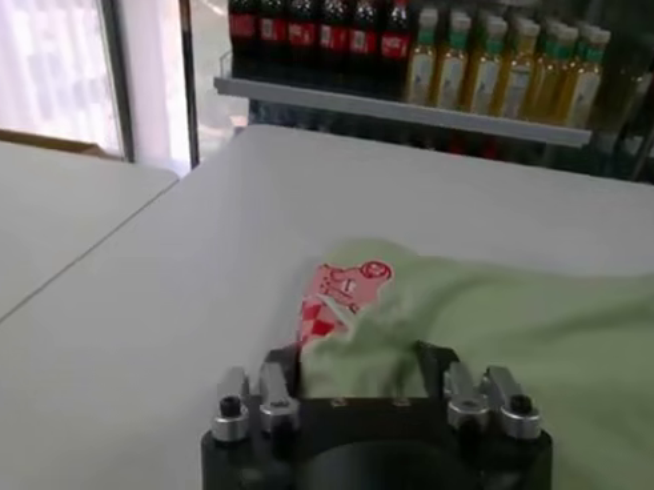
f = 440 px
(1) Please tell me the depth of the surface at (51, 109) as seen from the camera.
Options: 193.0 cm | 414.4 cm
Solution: 193.0 cm
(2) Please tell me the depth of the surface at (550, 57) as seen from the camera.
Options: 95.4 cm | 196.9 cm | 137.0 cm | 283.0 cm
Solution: 95.4 cm
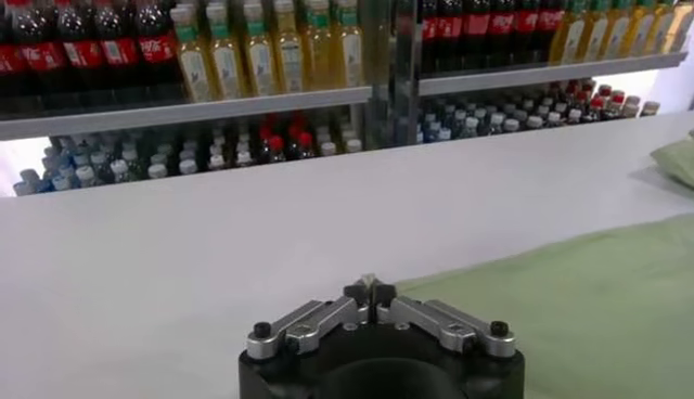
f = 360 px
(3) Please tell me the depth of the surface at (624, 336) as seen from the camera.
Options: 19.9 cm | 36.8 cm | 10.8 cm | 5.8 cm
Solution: 19.9 cm
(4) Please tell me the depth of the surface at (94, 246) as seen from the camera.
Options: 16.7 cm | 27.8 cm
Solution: 27.8 cm
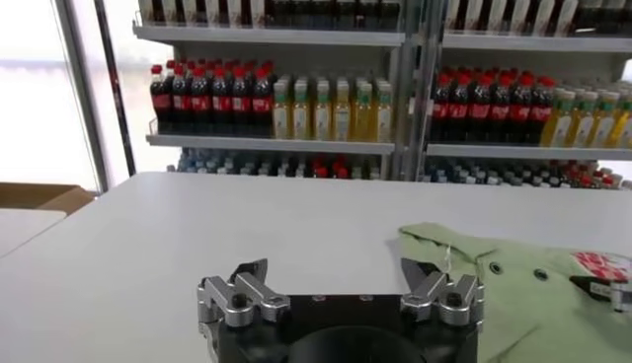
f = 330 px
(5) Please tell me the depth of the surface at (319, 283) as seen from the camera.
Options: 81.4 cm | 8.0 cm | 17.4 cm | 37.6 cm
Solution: 37.6 cm
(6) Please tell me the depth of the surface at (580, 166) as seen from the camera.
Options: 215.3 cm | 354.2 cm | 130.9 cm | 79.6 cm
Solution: 130.9 cm
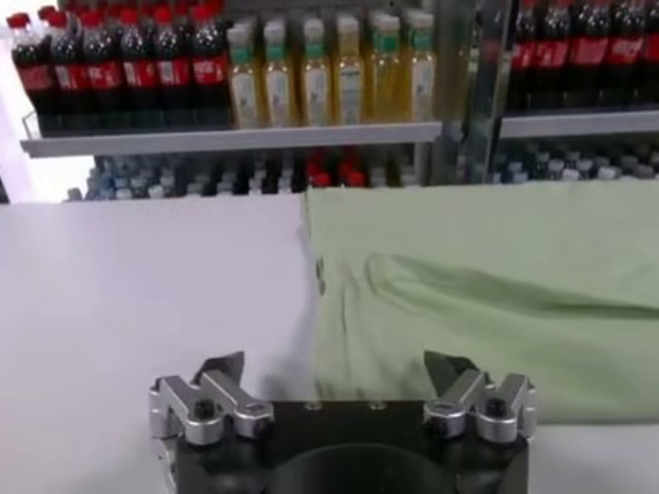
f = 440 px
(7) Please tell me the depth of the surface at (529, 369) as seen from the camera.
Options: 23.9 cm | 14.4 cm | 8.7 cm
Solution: 23.9 cm
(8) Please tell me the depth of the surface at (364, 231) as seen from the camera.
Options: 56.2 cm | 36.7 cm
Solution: 36.7 cm
